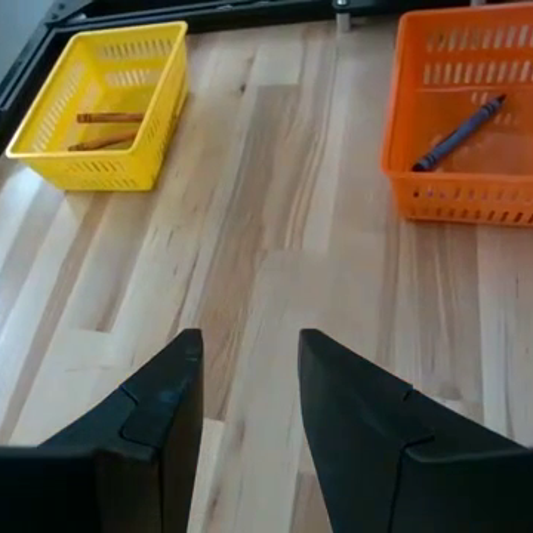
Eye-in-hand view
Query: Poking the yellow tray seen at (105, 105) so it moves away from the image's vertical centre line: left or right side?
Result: right
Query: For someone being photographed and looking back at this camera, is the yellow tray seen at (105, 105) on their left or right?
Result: right
